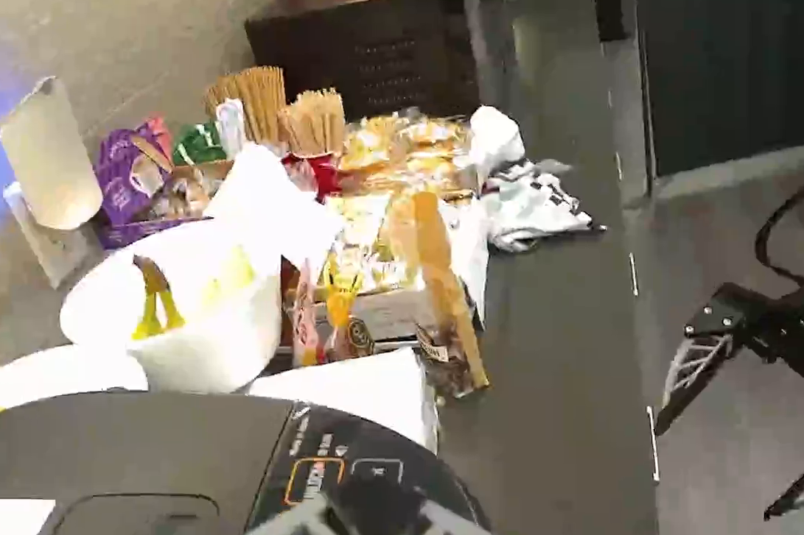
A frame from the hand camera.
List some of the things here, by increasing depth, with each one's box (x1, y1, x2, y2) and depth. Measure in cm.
white bowl: [60, 219, 282, 393]; 64.5 cm
purple snack bag: [94, 124, 166, 227]; 85.9 cm
black and white cloth: [481, 159, 605, 253]; 98.3 cm
wooden stick bundle: [283, 91, 346, 158]; 110.9 cm
wooden stick bundle: [204, 65, 286, 146]; 111.1 cm

